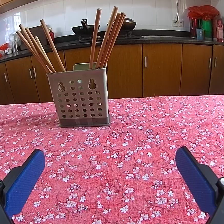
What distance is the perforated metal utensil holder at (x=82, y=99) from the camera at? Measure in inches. I'd say 13.7in.
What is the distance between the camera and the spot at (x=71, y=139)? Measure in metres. Around 0.334m.
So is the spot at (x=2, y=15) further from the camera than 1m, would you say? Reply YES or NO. YES
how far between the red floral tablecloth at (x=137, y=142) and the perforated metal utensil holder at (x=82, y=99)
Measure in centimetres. About 15.2cm, straight-line.
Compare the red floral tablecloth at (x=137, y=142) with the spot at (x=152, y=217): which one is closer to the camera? The spot at (x=152, y=217) sits closer.
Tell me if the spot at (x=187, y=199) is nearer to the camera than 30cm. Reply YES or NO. YES
